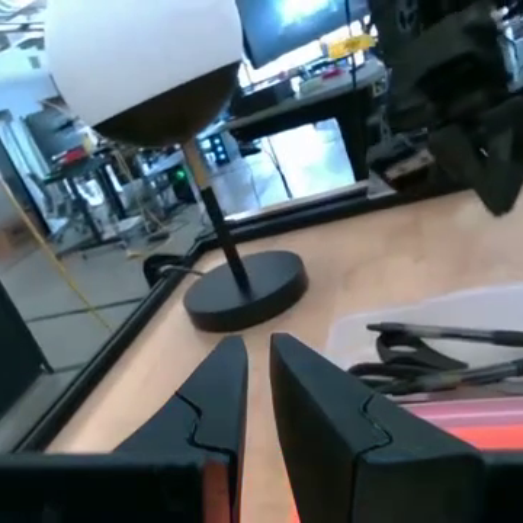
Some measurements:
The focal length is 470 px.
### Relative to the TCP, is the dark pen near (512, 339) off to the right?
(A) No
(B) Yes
(B) Yes

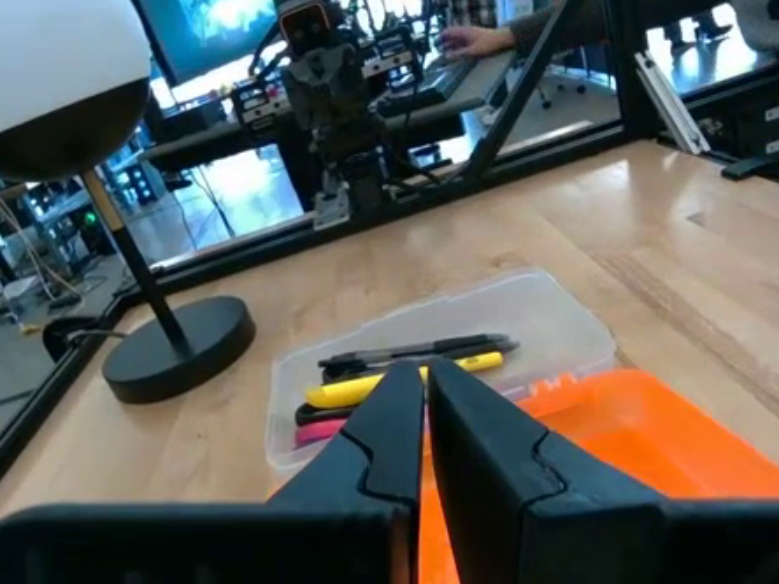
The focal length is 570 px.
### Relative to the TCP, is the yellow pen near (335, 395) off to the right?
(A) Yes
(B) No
(B) No

